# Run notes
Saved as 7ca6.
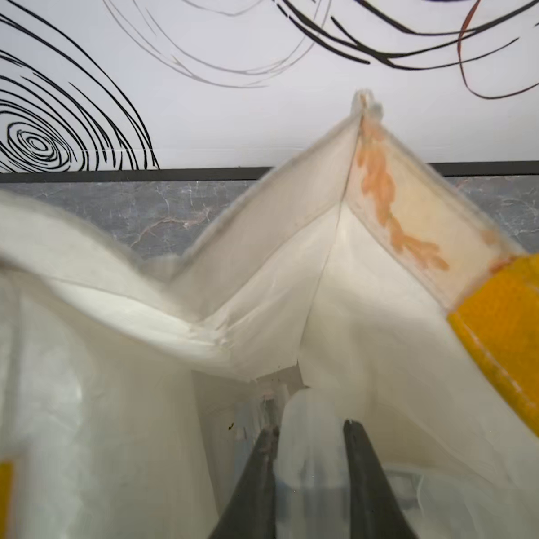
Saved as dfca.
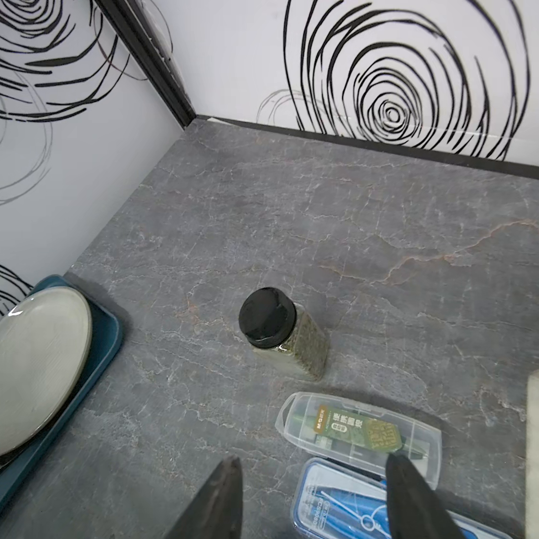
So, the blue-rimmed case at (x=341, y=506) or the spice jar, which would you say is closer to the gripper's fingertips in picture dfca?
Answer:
the spice jar
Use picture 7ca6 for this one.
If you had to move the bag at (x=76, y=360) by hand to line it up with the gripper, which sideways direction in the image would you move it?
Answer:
right
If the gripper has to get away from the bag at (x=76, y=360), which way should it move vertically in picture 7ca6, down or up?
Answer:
down
